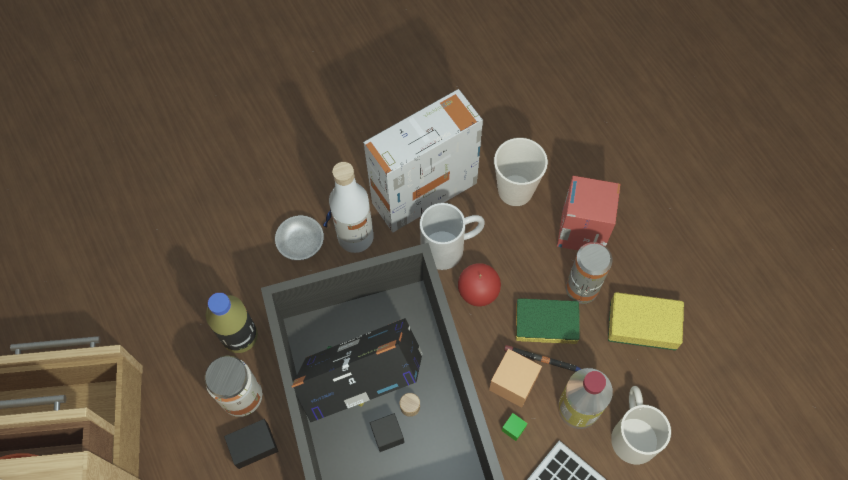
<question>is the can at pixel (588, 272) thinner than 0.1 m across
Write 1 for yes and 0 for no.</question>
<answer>1</answer>
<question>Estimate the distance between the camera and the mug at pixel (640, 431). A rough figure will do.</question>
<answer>1.4 m, roughly.</answer>
